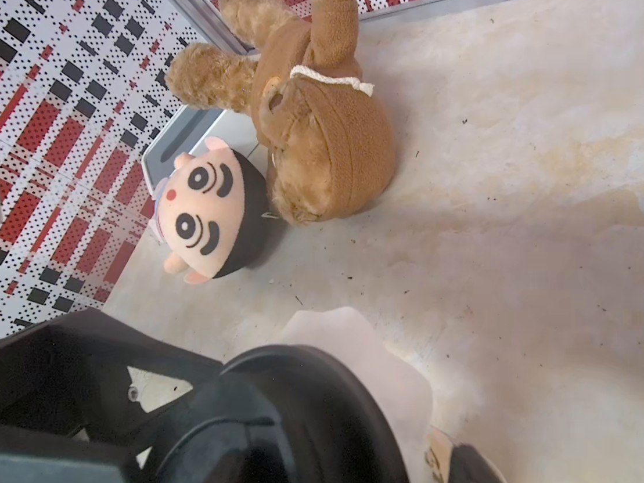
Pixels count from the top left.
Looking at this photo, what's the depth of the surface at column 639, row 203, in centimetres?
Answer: 23.5
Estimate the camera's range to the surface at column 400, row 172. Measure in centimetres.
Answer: 36.5
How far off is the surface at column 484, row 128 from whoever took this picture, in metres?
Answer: 0.330
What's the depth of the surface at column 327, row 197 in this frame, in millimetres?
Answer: 327
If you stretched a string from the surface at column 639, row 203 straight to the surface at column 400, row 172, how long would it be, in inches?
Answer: 7.3
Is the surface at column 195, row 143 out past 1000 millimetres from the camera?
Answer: No
